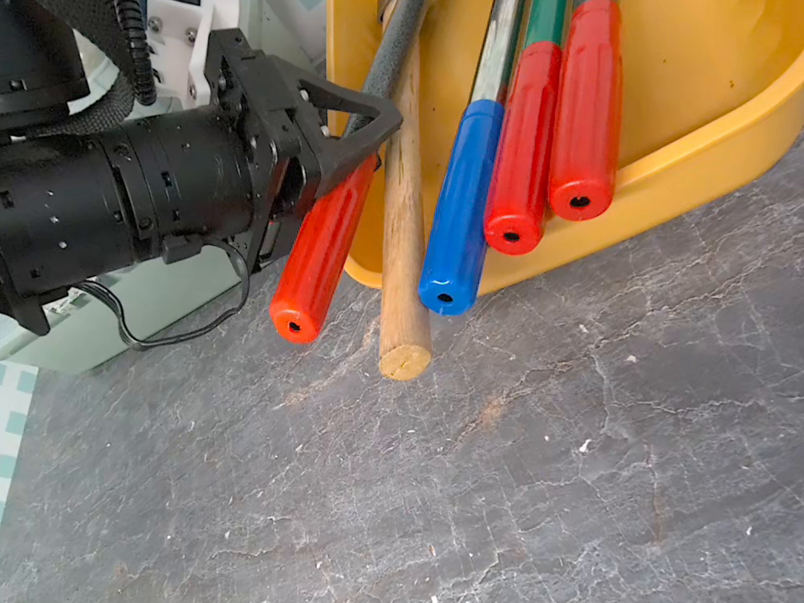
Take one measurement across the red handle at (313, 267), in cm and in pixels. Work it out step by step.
Actual span ~ 7.8 cm
Opposite edges: (288, 339), (344, 181)
Span in the image = sqrt((344 - 288)**2 + (339 - 181)**2) = 168 px
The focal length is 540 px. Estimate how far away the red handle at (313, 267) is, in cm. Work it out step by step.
Depth = focal length * actual span / span in the image = 540 * 7.8 / 168 = 25.1 cm
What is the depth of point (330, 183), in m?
0.24
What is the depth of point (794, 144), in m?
0.26
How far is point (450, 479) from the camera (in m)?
0.32
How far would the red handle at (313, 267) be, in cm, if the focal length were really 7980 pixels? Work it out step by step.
Depth = focal length * actual span / span in the image = 7980 * 7.8 / 168 = 370.5 cm
